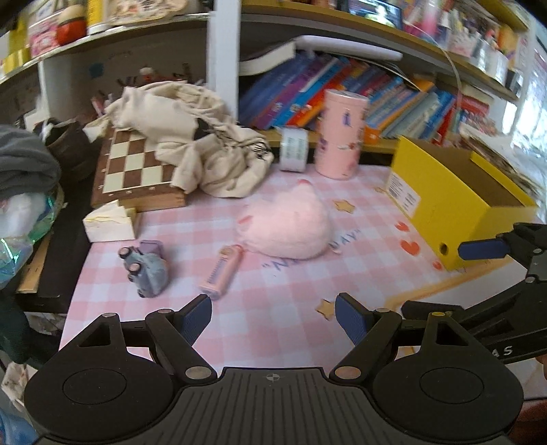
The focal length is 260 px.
the tape roll est. width ... 5.0 centimetres
the pink cylinder at (x=344, y=112) to the small grey-purple toy at (x=145, y=263) dist ... 38.5 centimetres
the tape roll depth ... 43.5 centimetres
camera-to-small grey-purple toy distance ... 23.9 centimetres
